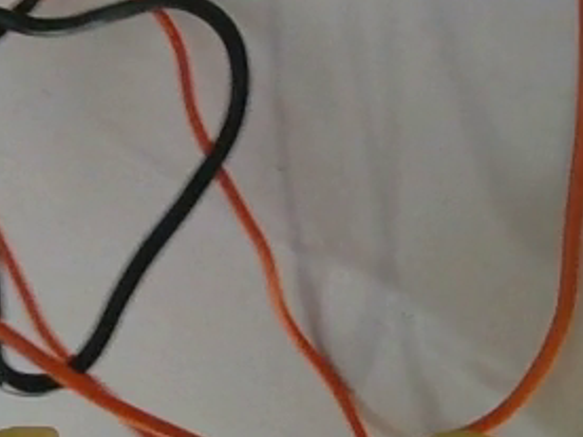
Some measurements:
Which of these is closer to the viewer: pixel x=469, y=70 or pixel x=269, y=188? pixel x=469, y=70
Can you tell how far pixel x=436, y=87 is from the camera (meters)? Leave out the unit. 0.10
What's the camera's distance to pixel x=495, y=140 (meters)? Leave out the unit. 0.10
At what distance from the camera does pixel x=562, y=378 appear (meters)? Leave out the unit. 0.10
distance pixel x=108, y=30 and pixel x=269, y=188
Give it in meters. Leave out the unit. 0.04
